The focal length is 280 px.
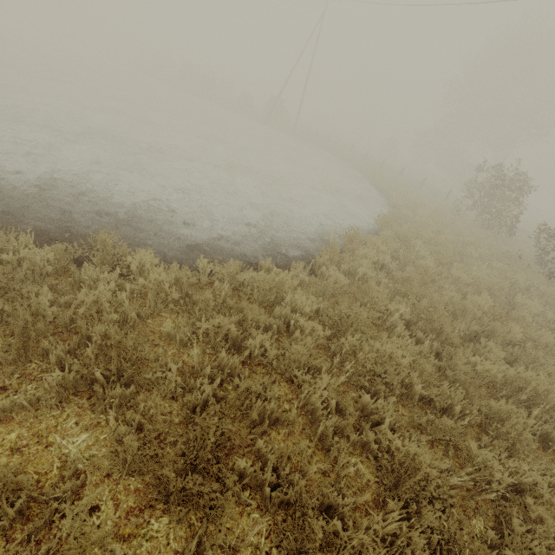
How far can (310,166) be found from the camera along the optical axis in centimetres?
1909

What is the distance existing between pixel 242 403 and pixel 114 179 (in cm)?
711

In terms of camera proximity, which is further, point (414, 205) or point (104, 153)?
point (414, 205)

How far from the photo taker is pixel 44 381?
8.02ft

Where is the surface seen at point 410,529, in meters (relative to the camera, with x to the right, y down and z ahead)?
(1.07, 2.03, 2.24)

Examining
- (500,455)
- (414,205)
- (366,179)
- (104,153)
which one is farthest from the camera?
(366,179)

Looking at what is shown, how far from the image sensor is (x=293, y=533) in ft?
7.25

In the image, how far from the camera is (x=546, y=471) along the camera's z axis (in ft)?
10.4

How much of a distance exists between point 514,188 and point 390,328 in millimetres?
14794

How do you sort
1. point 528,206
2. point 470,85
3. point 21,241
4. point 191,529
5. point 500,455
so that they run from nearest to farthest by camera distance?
point 191,529 < point 500,455 < point 21,241 < point 470,85 < point 528,206

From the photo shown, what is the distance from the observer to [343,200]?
44.1ft

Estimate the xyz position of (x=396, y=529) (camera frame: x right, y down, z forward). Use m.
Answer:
(0.98, 2.07, 2.28)

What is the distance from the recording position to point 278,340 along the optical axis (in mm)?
4129

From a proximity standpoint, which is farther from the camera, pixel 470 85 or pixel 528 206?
pixel 528 206

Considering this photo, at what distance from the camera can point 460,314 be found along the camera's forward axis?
591 cm

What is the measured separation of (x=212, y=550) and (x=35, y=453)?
160cm

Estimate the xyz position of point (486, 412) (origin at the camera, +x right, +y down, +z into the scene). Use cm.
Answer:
(310, 200, 412)

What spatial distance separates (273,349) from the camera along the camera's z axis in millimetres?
3223

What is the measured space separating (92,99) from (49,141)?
10069 millimetres

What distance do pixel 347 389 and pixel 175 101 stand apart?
1192 inches

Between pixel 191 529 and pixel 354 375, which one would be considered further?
pixel 354 375
